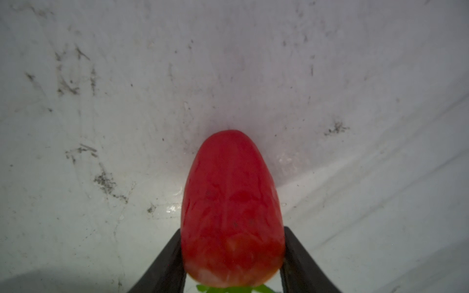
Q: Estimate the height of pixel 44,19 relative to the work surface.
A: 0.0 cm
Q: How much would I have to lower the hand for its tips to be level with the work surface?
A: 2.7 cm
